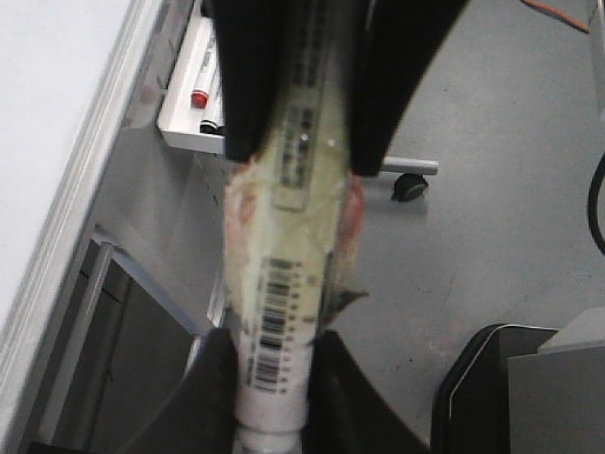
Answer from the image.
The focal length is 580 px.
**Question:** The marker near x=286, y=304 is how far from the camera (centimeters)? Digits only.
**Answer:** 10.0

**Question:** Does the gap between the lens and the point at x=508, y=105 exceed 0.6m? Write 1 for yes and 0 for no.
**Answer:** 1

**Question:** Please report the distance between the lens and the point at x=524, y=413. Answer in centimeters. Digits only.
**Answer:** 78.8

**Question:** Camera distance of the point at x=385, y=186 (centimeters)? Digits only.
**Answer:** 119.6

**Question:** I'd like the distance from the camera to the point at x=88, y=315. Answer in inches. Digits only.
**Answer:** 15.4

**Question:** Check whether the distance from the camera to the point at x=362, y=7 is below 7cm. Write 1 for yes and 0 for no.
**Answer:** 0

